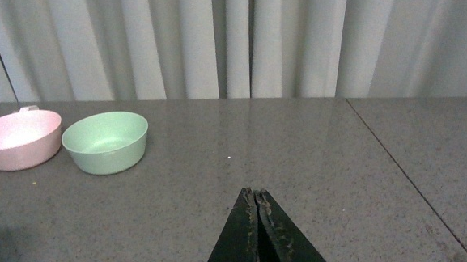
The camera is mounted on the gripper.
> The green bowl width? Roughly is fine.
about 11 centimetres
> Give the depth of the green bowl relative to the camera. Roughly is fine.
about 50 centimetres
